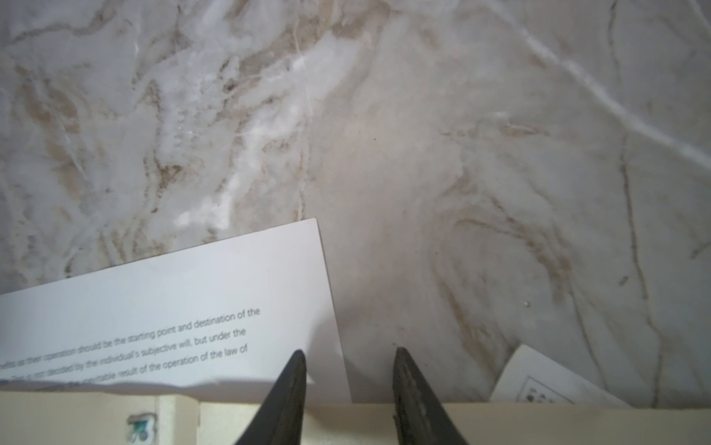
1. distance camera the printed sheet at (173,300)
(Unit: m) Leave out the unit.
0.107
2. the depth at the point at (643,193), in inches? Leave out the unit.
3.7
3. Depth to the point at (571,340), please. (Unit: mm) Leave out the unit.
93
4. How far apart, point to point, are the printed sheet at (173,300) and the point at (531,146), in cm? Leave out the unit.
16.0
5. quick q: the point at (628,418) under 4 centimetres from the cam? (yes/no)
no
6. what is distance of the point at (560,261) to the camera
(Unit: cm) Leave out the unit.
9.5
